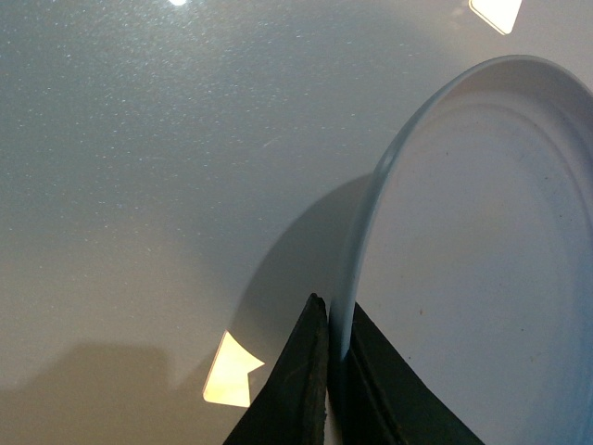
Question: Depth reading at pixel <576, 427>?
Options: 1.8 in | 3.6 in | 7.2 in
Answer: 7.2 in

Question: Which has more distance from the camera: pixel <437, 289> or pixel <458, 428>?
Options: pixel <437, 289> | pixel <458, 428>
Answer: pixel <437, 289>

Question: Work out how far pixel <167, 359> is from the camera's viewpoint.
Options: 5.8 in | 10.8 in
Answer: 5.8 in

